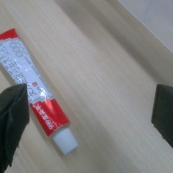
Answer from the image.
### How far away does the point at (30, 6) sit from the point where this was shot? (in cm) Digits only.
19.4

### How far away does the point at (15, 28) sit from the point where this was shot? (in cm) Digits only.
18.4

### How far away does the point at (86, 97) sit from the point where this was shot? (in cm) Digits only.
16.5

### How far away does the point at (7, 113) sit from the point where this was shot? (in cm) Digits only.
7.0

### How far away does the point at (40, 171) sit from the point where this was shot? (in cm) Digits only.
14.1

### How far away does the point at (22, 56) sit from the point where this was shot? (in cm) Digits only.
16.0

